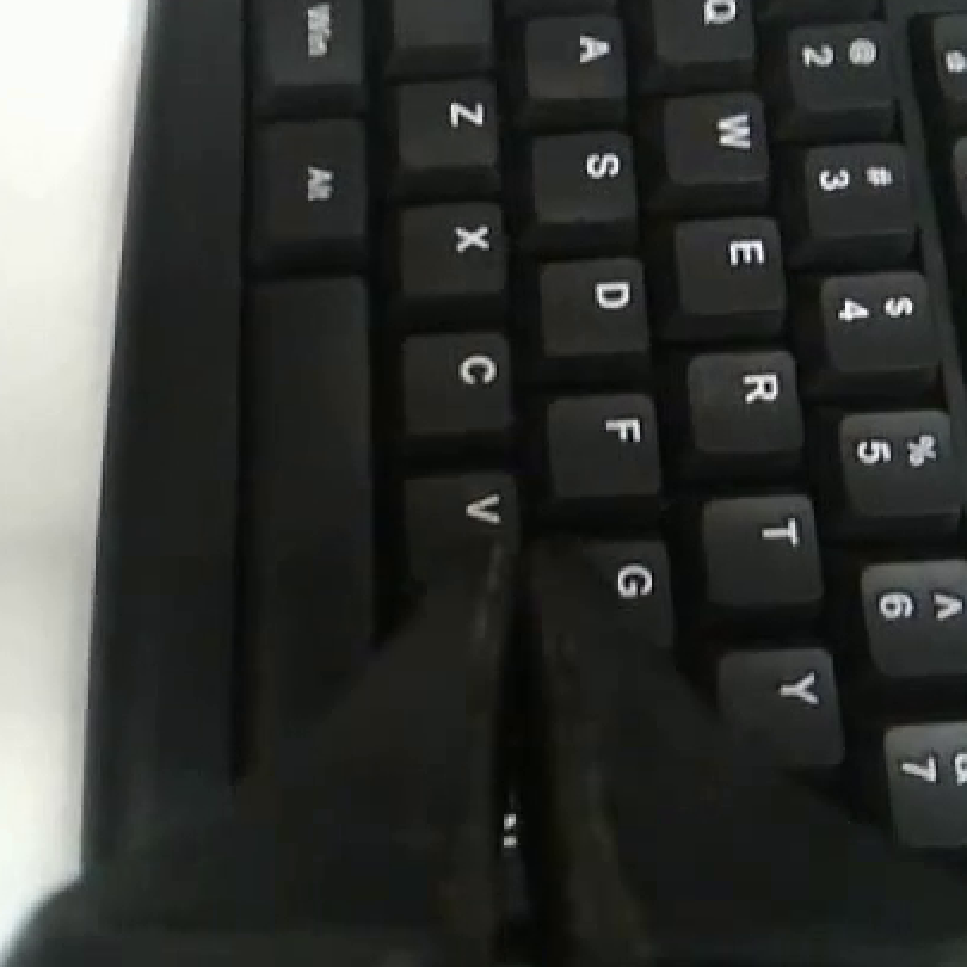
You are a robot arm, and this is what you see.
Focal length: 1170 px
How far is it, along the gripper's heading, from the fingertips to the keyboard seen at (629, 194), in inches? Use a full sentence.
The approach depth from the fingertips to the keyboard seen at (629, 194) is about 2.3 inches.
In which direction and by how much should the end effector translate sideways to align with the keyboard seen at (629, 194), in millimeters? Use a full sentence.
To be in line with the keyboard seen at (629, 194), the fingertips should slide 16 millimeters to the right.
